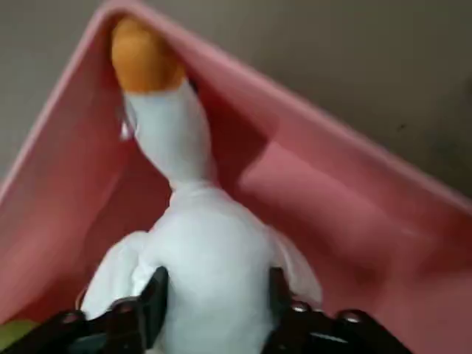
(1) am i left of the white goose doll at [195, 257]
Solution: No
(2) How much higher or lower than the tool line is the white goose doll at [195, 257], as seen by the wrist camera? Give it in centimeters. Spell it out.
Solution: Up by two centimetres
